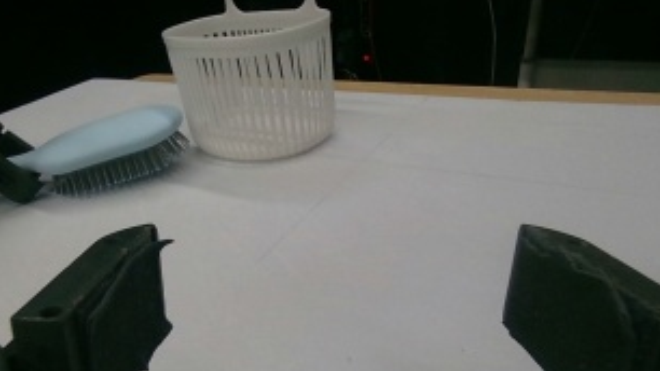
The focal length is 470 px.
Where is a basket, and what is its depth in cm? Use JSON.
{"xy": [251, 59], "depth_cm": 31.5}
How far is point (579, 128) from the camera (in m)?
0.35
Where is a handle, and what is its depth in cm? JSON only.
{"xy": [231, 9], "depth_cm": 40.5}
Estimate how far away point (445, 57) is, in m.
1.68
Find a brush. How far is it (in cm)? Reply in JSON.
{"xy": [121, 147], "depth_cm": 33.7}
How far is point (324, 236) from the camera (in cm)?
26.8
